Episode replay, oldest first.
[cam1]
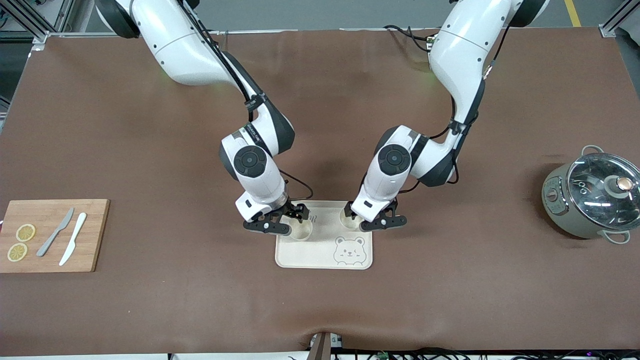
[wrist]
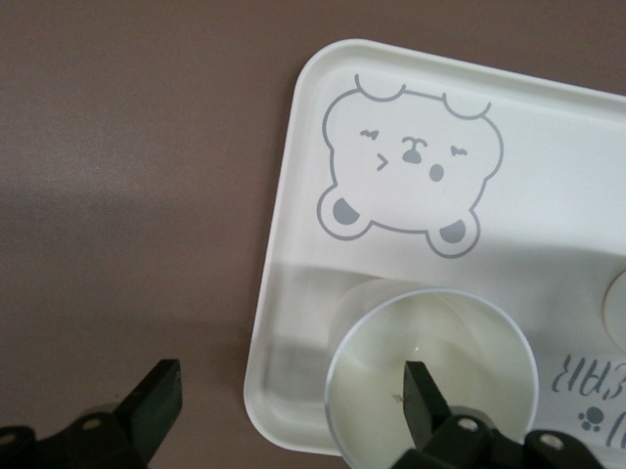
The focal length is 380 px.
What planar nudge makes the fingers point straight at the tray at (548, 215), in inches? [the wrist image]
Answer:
Needs 5.7in to the right and 2.8in up to point at the tray at (548, 215).
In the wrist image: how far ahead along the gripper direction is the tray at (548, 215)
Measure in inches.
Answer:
About 2.4in along the axis.
